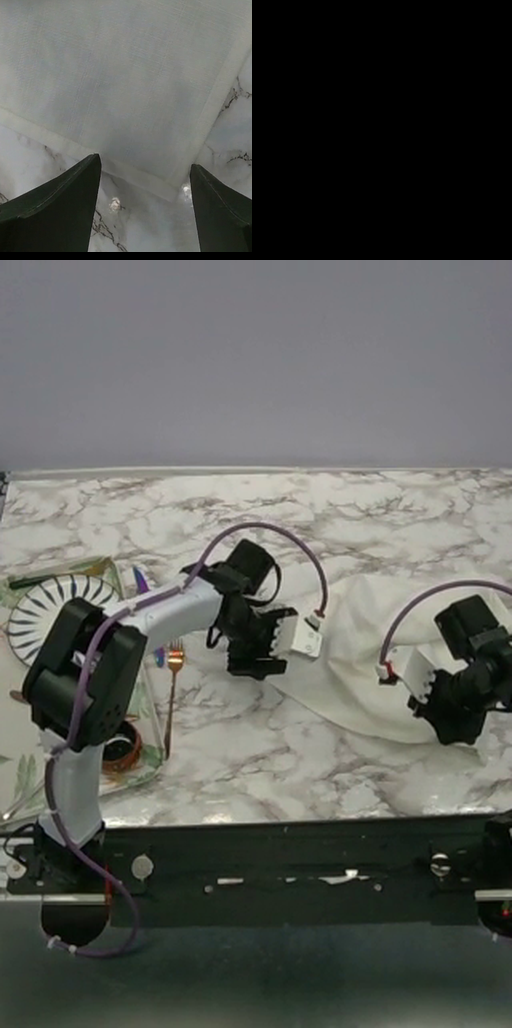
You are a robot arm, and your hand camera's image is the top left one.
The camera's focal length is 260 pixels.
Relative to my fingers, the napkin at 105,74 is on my left.
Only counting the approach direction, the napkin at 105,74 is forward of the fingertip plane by 4 centimeters.
